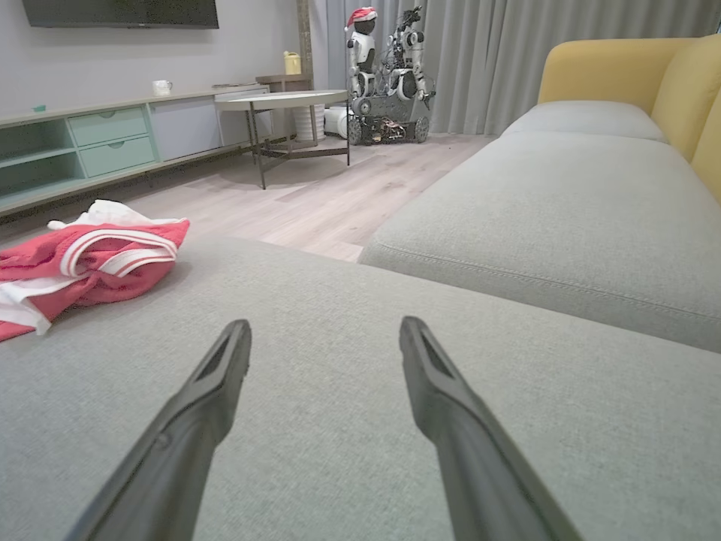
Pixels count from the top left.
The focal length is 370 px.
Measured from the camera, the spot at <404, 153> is 2.89 metres away.
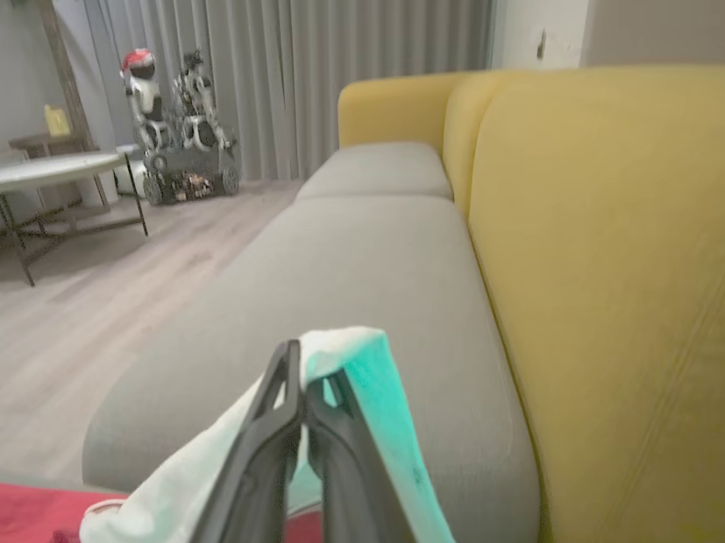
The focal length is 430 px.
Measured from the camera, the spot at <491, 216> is 0.97 metres away.
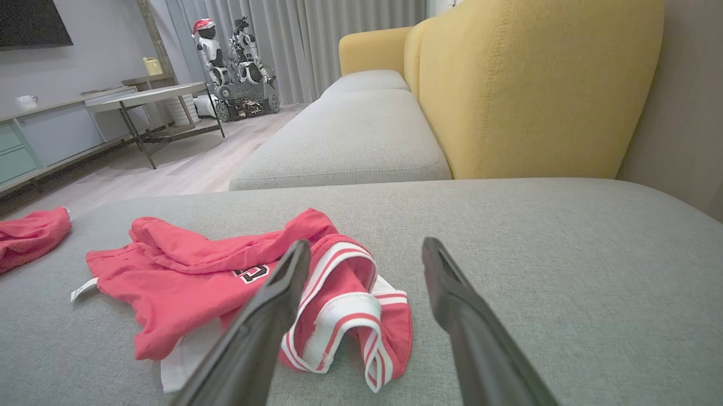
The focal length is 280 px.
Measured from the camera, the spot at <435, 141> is 0.76 metres away.
